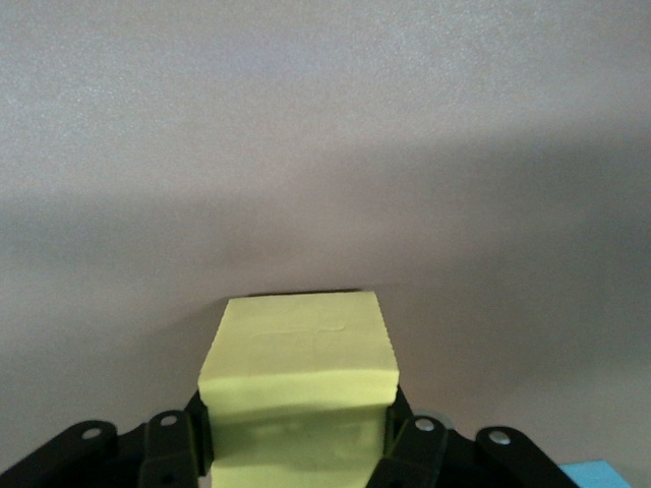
Relative to the camera, the yellow block @ (296,381) sits at a depth of 13 cm.
The surface at (110,278) lies at roughly 17 cm from the camera.
The depth of the surface at (70,171) is 16 cm.
The surface at (542,284) has a depth from the camera of 19 cm.
Measured in 3D, the distance from the yellow block @ (296,381) to the surface at (71,376) is 13 cm.
